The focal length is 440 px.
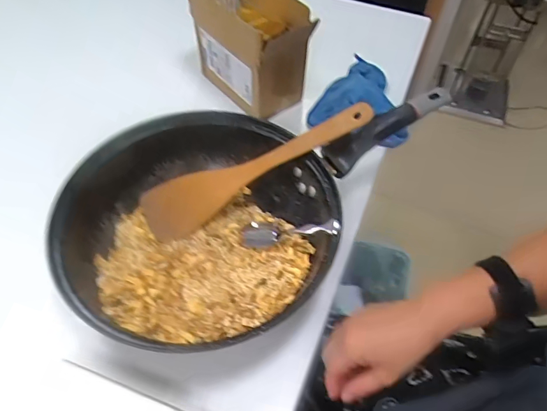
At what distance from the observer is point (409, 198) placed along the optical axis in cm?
183.1

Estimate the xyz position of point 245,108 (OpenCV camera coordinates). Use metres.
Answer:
(-0.046, -0.162, 0.730)

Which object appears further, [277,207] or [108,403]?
[277,207]

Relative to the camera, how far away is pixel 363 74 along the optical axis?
0.767 metres

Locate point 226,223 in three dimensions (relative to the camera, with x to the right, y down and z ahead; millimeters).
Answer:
(-65, 25, 596)

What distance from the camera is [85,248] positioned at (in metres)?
0.520

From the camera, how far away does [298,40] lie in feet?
2.104

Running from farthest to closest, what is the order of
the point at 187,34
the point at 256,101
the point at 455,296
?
1. the point at 187,34
2. the point at 256,101
3. the point at 455,296

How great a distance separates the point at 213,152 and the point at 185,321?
0.260 metres

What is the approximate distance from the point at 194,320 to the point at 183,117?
275 mm

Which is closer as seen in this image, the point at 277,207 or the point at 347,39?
the point at 277,207

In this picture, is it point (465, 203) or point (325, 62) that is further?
point (465, 203)

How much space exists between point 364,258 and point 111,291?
785 millimetres

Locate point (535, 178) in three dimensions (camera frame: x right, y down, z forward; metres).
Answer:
(1.140, -0.118, 1.905)

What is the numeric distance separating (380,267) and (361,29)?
59.1 centimetres

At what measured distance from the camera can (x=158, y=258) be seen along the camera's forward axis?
1.776ft

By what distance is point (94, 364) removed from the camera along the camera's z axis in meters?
0.474

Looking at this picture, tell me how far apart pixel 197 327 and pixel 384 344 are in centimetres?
18.8

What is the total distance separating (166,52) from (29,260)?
0.459 m

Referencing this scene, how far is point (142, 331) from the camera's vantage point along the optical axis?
17.61 inches

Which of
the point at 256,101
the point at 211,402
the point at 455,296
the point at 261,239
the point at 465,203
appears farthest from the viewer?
the point at 465,203

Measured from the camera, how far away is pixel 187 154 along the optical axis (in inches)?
24.60

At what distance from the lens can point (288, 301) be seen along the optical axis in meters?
0.483
